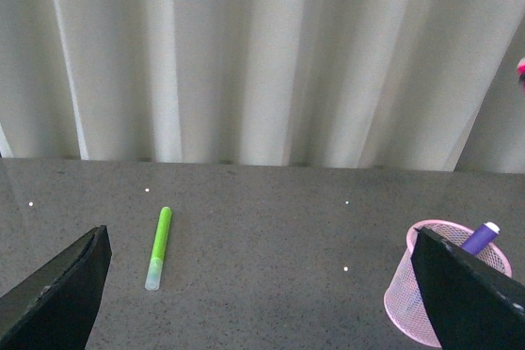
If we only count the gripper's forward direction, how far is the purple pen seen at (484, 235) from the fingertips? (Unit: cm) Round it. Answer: 17 centimetres
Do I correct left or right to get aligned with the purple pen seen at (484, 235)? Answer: right
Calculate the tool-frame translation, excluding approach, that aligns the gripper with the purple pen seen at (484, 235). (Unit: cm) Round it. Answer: 22 centimetres to the right / 15 centimetres down
